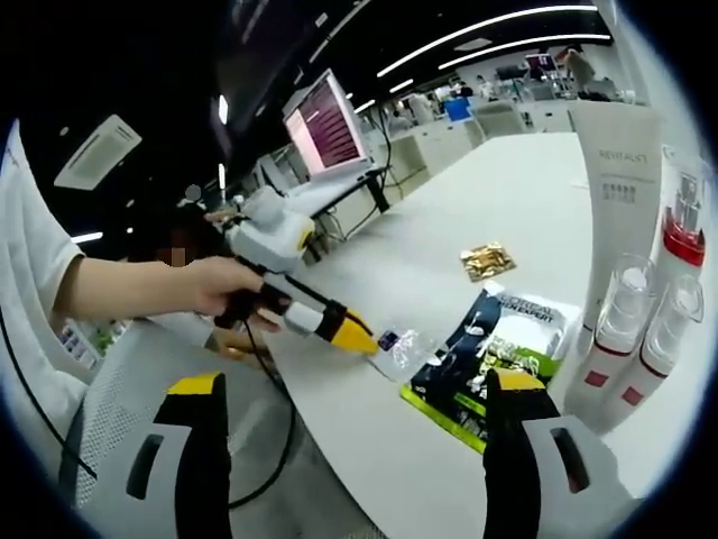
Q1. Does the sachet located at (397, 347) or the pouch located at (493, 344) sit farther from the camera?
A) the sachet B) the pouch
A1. A

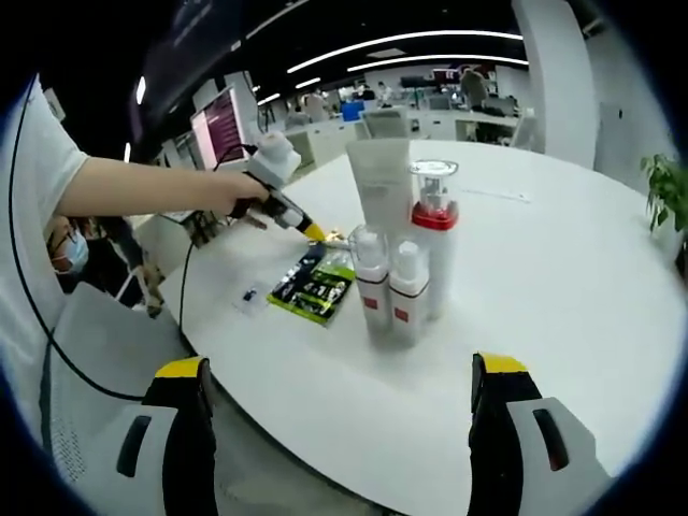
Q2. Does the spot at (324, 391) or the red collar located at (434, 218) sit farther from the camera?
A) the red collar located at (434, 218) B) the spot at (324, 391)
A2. B

